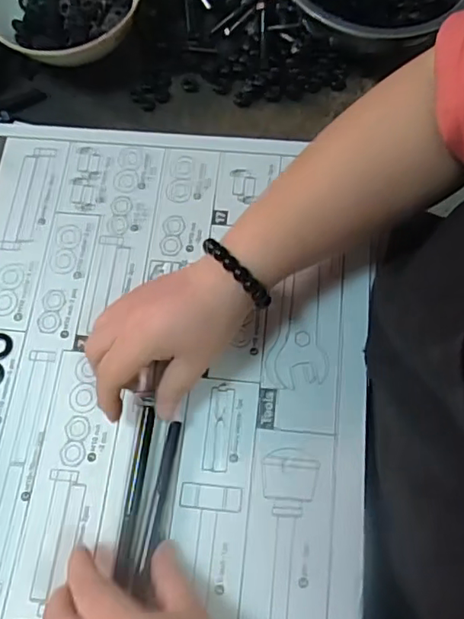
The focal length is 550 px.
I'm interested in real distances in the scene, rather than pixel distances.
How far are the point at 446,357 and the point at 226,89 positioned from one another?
0.375m

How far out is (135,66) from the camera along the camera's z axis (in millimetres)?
497

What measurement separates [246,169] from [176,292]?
15.4cm

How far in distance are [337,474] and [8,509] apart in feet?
0.712

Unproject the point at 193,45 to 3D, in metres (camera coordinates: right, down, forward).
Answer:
(-0.035, -0.244, 0.498)

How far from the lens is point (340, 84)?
48.8 centimetres

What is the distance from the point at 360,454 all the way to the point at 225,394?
0.329 feet

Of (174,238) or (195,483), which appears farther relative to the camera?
(174,238)

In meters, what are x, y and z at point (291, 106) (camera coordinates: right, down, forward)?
(0.053, -0.183, 0.485)

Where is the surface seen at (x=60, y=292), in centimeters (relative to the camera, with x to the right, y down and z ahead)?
(-12.8, -1.3, 41.4)

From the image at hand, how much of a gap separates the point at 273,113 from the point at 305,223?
0.601 ft

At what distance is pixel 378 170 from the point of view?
1.097 feet

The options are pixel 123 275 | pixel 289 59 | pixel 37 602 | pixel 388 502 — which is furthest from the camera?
pixel 289 59

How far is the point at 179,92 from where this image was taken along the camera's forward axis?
1.633ft

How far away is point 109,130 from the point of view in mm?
456

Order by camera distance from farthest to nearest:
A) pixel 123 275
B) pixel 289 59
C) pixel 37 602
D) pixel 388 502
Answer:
pixel 289 59 → pixel 123 275 → pixel 37 602 → pixel 388 502

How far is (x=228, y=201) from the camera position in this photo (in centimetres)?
43.1

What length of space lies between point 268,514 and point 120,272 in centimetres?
20.3

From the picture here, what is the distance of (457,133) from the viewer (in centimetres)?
31.1

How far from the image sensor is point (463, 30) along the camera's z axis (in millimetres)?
307

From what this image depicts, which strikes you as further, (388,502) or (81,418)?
(81,418)

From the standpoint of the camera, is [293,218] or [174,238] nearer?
[293,218]

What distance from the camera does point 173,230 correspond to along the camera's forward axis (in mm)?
426
